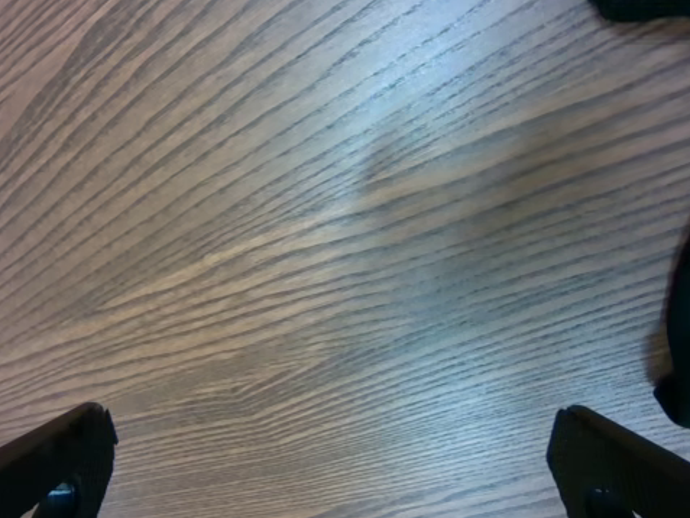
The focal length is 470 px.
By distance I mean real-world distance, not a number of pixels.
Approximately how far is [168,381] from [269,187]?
14.0 centimetres

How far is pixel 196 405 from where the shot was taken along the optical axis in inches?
10.86

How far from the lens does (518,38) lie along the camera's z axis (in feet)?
0.57

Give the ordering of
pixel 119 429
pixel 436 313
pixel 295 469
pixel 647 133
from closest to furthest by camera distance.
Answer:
pixel 647 133 < pixel 436 313 < pixel 295 469 < pixel 119 429

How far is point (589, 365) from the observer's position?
0.21 m

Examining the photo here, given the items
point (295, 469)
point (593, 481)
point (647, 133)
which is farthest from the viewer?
point (295, 469)

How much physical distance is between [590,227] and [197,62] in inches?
7.11

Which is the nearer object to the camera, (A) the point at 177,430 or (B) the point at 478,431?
(B) the point at 478,431

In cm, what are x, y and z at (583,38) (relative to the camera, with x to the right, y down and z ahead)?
(8.5, -7.8, 16.8)

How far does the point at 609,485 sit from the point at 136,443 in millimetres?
298

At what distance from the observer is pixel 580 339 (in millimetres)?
204

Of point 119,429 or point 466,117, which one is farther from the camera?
point 119,429

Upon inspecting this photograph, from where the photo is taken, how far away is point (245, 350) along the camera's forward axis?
253 millimetres

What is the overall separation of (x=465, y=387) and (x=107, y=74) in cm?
22.7

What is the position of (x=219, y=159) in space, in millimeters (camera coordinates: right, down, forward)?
(-59, -47, 219)

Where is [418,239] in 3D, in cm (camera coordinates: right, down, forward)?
(3.2, -0.9, 20.8)

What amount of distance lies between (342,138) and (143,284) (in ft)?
0.46

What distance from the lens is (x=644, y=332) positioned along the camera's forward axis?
0.20 meters

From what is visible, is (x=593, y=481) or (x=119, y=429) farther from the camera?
(x=119, y=429)

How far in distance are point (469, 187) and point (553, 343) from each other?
0.259 feet

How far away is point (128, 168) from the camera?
9.17 inches

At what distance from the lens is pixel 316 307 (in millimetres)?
233

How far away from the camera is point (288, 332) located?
242 mm
